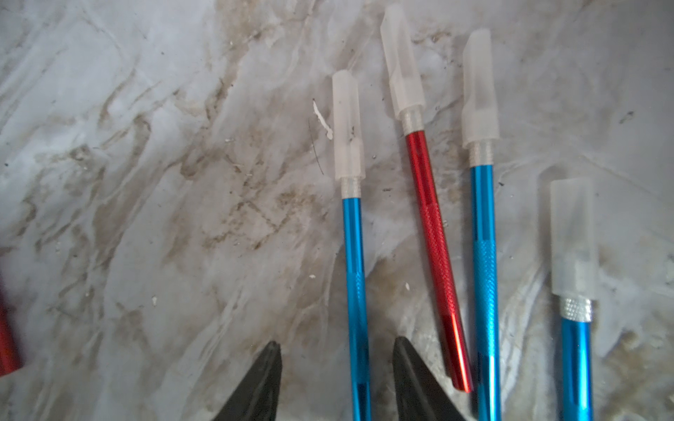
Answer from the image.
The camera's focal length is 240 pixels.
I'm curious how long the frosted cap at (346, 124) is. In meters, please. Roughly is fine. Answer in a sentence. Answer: I'd put the frosted cap at (346, 124) at 0.05 meters.
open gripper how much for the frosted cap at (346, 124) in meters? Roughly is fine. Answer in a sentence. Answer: It measures about 0.01 meters.
